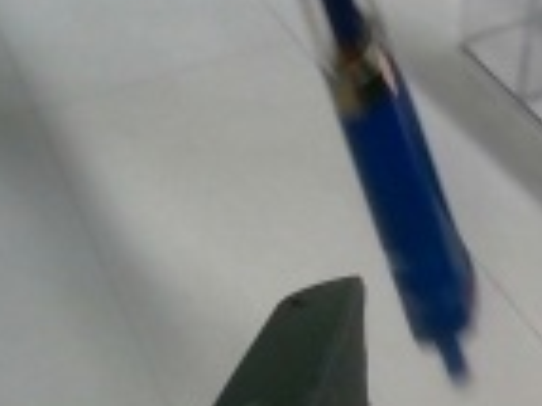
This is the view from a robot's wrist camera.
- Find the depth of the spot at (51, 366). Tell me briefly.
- Roughly 22.0 cm from the viewpoint.
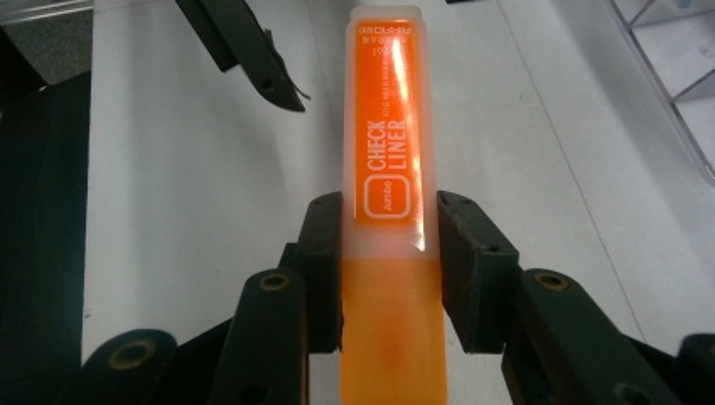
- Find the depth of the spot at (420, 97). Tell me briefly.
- Roughly 8.8 cm from the viewpoint.
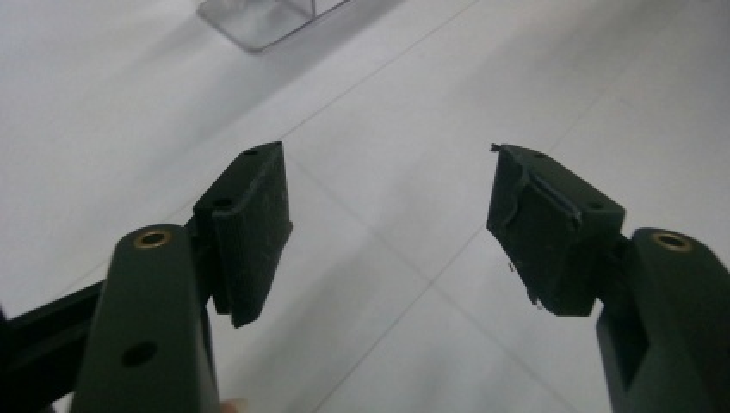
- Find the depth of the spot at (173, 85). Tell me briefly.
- Roughly 18.6 cm from the viewpoint.
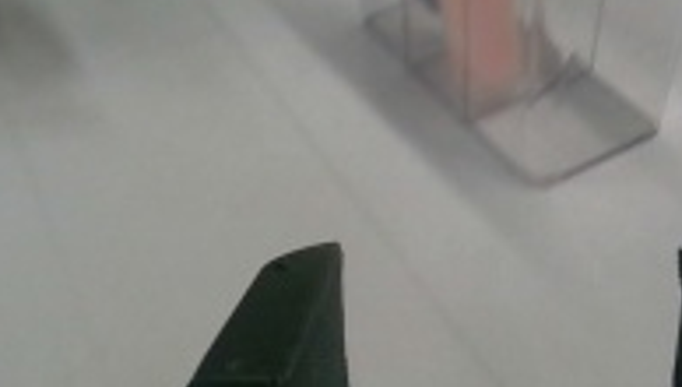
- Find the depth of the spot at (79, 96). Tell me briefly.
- Roughly 31.8 cm from the viewpoint.
